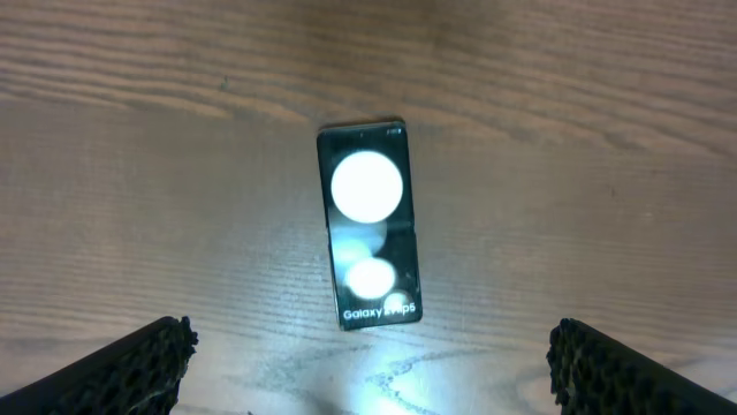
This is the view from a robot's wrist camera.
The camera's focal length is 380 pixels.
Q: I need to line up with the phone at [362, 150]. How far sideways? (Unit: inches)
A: left 0.3
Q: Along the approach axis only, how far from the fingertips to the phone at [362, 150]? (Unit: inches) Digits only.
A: 8.1
